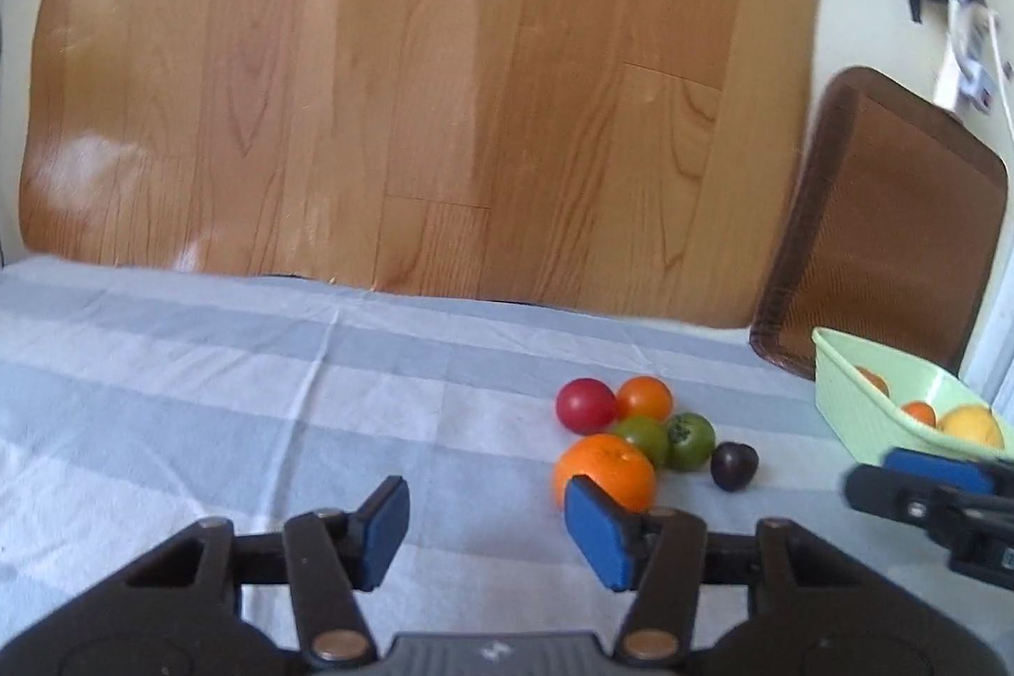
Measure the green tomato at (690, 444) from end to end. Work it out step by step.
True size ≈ 2.8 cm
Opposite edges: (690, 412), (691, 471)
Size in pixels = √((691 - 690)² + (471 - 412)²) = 59 px
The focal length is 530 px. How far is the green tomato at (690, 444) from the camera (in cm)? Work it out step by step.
Distance from the camera = focal length × true size / size in pixels = 530 × 2.8 / 59 = 25.2 cm
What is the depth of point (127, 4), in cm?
30.2
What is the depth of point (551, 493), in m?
0.204
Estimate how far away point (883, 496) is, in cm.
14.4
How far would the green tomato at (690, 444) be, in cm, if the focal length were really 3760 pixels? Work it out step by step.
Distance from the camera = focal length × true size / size in pixels = 3760 × 2.8 / 59 = 178.4 cm
